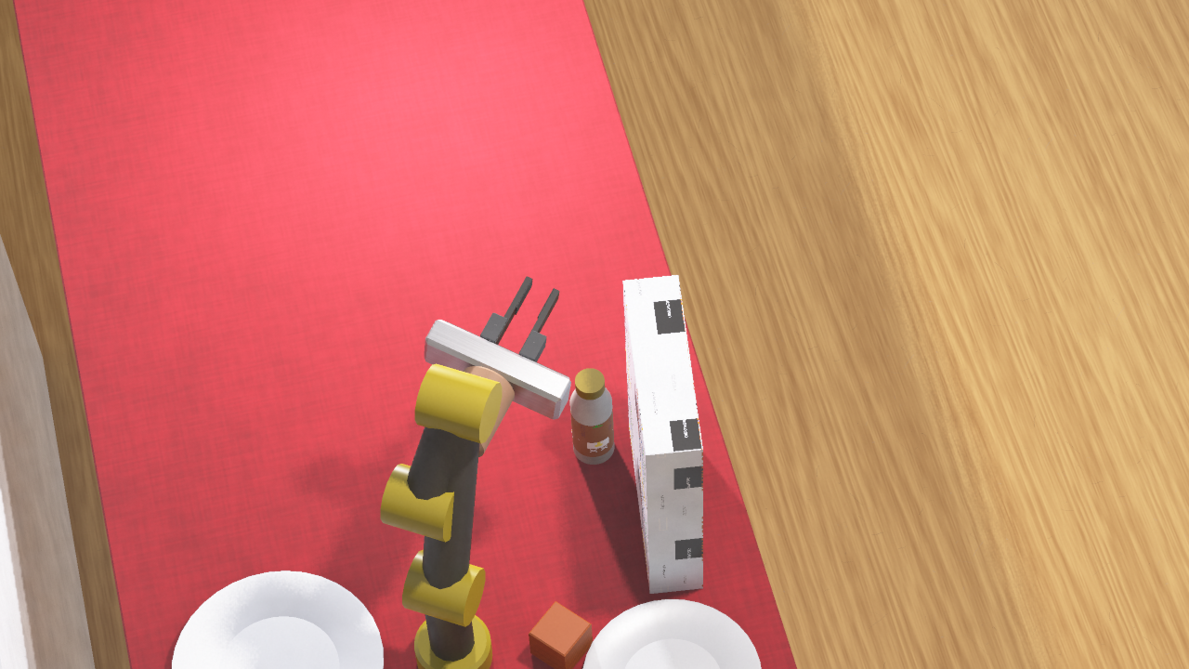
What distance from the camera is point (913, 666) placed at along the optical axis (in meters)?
3.779

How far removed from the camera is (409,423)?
3.065 m

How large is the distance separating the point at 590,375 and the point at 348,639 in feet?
1.175

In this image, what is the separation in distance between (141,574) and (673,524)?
561 mm

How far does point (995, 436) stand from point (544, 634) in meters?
1.257

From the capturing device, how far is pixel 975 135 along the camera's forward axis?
425.4 cm

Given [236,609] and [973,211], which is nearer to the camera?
[236,609]

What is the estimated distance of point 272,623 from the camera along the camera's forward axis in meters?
2.934

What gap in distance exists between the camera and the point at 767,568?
3.866 m

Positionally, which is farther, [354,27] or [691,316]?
[691,316]

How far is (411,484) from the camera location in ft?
8.822

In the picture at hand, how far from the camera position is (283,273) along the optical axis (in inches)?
125.09

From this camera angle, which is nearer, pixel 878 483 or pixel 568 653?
pixel 568 653

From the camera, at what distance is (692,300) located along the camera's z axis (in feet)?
13.478

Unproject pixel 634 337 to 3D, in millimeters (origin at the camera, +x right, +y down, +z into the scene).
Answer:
(39, 3, 2792)

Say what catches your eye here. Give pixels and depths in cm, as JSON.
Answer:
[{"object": "cube", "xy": [560, 637], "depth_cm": 286.9}, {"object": "bottle", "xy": [592, 418], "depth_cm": 295.6}]

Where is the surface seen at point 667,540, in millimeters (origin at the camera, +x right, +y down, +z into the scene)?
(71, 202, 2856)

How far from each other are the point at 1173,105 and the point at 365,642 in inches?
72.97
